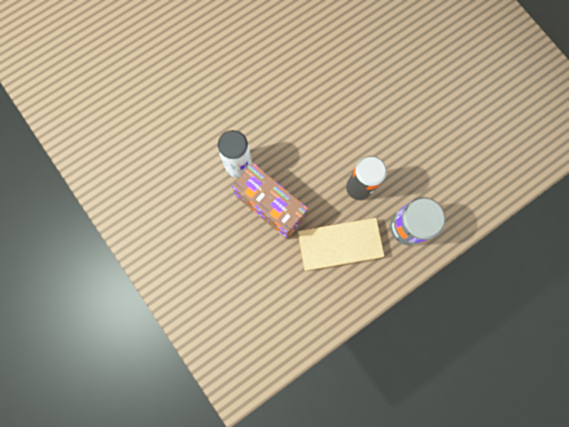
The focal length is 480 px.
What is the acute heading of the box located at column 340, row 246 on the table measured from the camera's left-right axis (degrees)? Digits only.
10
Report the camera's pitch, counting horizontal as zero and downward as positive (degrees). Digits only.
80
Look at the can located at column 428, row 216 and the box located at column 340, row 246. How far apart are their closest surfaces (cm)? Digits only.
2.8
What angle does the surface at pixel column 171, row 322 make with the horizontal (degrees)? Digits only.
0
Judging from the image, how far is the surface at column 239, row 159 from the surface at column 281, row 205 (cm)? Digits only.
10.9
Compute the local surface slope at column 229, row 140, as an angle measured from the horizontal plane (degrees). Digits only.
0
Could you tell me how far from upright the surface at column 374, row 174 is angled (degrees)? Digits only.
90
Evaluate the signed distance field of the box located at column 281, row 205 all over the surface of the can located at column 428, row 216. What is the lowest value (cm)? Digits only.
16.5
